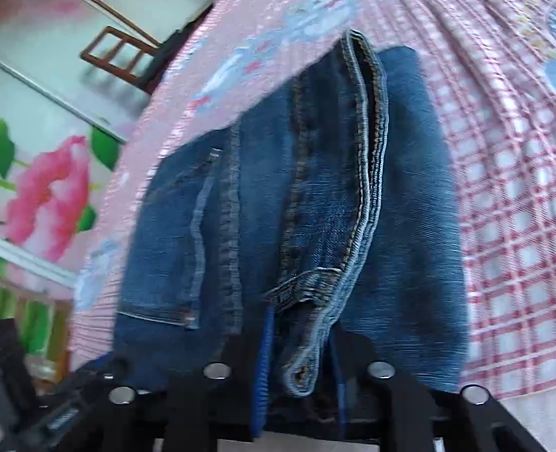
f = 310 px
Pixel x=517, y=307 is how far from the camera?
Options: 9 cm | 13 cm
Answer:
9 cm
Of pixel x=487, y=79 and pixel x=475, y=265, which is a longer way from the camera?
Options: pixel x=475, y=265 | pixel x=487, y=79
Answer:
pixel x=487, y=79
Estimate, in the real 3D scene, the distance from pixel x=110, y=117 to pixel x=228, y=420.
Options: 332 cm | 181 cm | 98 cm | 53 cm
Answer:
181 cm
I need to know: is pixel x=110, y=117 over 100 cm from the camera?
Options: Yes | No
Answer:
Yes
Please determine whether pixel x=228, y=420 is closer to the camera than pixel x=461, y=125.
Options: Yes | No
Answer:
Yes
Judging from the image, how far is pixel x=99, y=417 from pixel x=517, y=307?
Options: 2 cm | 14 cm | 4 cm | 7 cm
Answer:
14 cm
